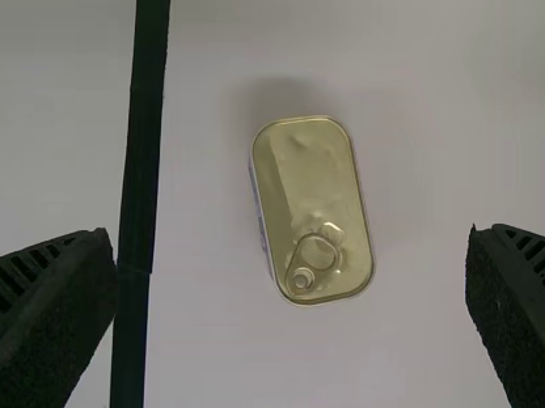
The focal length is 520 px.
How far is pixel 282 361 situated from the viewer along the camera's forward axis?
312mm

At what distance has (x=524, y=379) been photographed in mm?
80

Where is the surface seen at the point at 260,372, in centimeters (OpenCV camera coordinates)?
(-0.7, 10.1, 31.0)

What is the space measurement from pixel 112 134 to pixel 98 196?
1.47 inches

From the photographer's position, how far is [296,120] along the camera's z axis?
27.6 cm

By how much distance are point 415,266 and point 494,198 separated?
75 millimetres

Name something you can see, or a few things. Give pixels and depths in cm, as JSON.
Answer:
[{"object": "tin", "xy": [312, 209], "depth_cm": 27.4}]

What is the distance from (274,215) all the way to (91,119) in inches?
4.90

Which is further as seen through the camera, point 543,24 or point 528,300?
point 543,24

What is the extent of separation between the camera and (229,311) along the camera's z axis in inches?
12.24

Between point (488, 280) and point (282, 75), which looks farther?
point (282, 75)

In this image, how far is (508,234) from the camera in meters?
0.105

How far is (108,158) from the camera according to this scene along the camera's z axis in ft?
1.015

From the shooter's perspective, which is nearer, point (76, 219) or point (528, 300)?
point (528, 300)

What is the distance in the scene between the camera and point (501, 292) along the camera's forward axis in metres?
0.091

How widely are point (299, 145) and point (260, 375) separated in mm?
140

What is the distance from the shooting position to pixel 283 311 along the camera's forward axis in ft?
1.033

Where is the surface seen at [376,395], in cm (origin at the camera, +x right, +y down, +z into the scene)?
(6.6, 12.1, 31.8)
